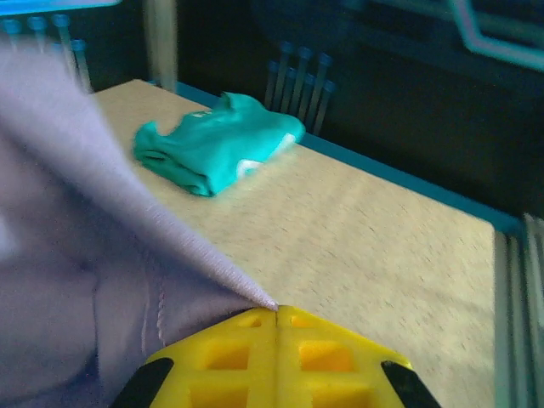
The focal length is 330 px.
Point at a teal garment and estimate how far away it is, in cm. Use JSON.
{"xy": [216, 146], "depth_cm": 43.2}
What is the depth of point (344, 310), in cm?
33.4
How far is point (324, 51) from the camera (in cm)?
53.9
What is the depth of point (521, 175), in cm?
48.7
